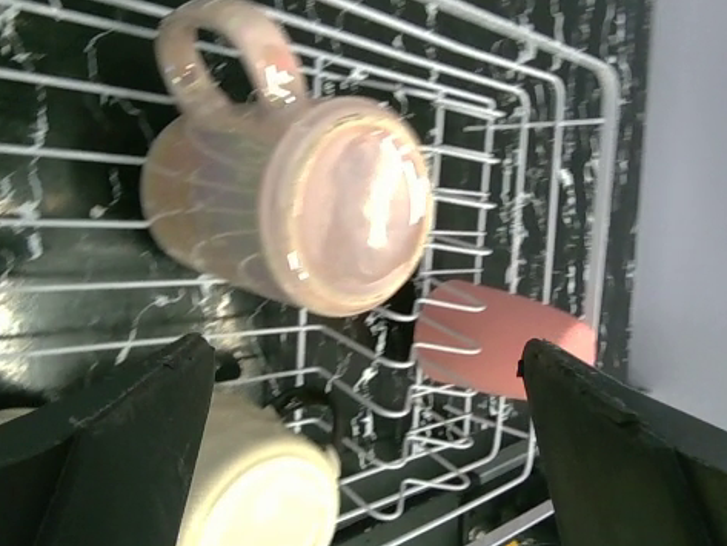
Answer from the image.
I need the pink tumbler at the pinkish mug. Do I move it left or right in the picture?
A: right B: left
B: left
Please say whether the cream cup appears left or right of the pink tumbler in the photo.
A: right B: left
B: left
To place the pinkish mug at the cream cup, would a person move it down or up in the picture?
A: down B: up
A: down
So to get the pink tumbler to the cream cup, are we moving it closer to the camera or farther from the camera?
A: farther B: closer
B: closer
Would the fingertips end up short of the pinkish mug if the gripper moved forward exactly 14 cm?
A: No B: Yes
A: No
